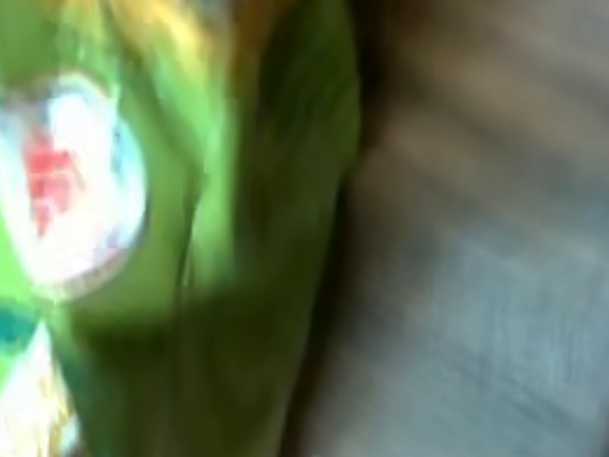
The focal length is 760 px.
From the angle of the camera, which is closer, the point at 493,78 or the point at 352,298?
the point at 493,78

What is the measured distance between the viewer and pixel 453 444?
0.383ft

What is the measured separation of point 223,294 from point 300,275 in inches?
0.53

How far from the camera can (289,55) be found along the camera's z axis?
0.274ft

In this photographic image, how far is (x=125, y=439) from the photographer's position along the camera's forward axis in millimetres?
96

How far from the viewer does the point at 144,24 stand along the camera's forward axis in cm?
7.8

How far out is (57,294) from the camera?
0.293ft

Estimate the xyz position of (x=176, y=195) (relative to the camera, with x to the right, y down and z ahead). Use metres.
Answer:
(-0.014, -0.004, 0.085)

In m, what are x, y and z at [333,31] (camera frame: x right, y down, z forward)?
(0.003, -0.022, 0.087)

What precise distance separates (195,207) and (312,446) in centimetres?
6.8

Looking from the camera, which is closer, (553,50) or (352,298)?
(553,50)

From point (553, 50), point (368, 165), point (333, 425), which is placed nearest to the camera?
point (553, 50)

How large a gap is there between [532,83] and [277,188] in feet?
0.100

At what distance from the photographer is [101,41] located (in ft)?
0.266

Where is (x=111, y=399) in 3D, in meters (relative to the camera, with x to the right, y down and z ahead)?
(-0.024, 0.022, 0.094)

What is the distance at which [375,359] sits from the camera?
0.385ft

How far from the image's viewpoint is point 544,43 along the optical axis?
81mm

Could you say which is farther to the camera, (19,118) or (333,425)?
(333,425)

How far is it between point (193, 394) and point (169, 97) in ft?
0.132

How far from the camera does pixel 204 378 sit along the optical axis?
0.326 ft

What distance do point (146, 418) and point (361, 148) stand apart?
0.045 metres

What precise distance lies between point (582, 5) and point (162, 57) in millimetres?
42

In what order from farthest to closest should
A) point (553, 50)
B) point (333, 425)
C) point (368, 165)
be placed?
1. point (333, 425)
2. point (368, 165)
3. point (553, 50)
